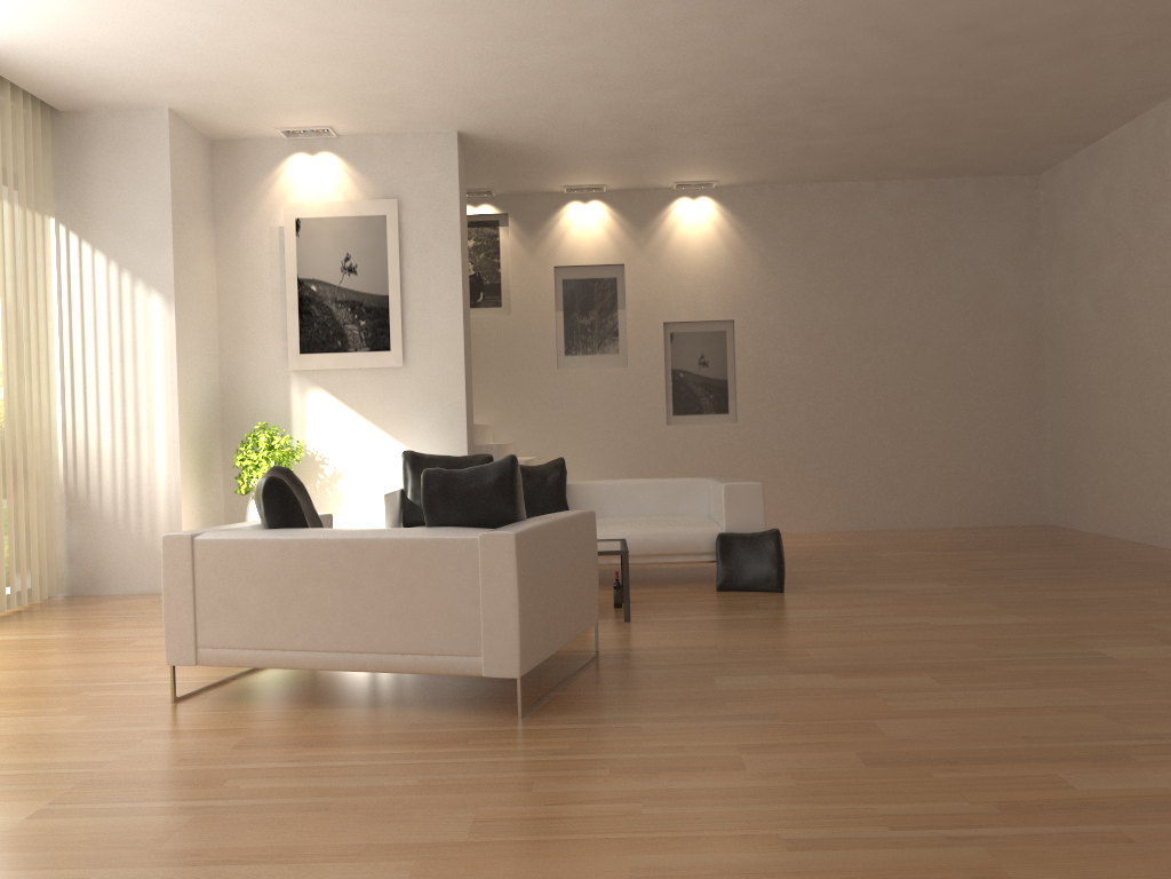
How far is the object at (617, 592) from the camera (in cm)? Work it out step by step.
Endpoints: (617, 571), (618, 608)
True span ≈ 24.1 cm
Span in pixels = √((618 - 617)² + (608 - 571)²) = 37 px
Focal length ≈ 1010 px
Depth = focal length × true span / span in pixels = 1010 × 24.1 / 37 = 657.9 cm
